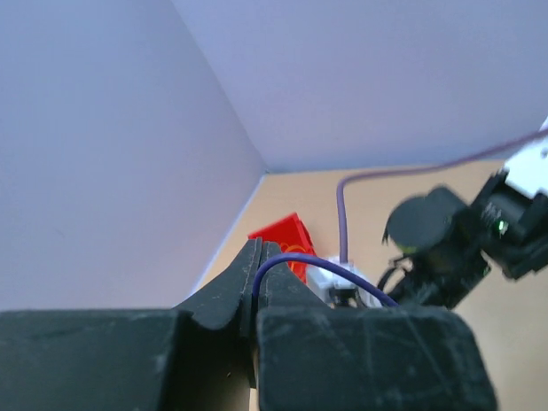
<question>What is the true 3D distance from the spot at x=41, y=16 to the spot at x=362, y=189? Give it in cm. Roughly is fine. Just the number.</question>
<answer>71</answer>
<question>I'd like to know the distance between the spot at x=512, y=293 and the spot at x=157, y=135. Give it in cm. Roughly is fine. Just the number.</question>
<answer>72</answer>
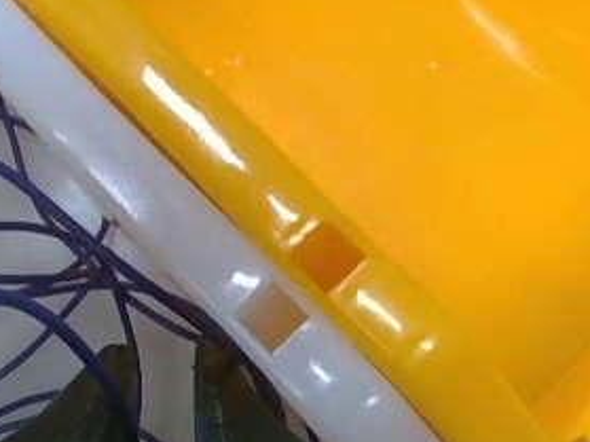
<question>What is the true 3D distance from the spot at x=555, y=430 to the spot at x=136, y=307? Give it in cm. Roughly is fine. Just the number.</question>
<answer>9</answer>
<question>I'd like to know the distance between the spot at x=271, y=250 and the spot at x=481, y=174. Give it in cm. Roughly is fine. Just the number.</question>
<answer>9</answer>
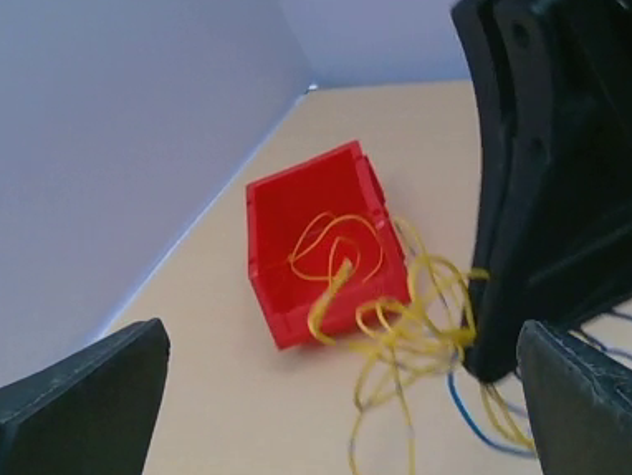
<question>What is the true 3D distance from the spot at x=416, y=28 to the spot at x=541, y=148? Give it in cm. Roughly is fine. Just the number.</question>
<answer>68</answer>
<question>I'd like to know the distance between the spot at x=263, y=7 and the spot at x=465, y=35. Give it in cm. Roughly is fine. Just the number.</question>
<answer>72</answer>
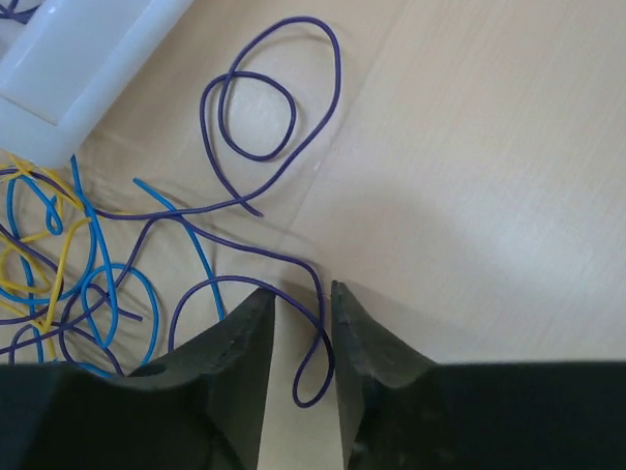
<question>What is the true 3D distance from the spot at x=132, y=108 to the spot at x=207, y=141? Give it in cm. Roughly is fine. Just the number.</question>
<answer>3</answer>
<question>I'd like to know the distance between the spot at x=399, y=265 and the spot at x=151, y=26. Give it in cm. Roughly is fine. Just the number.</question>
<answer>12</answer>
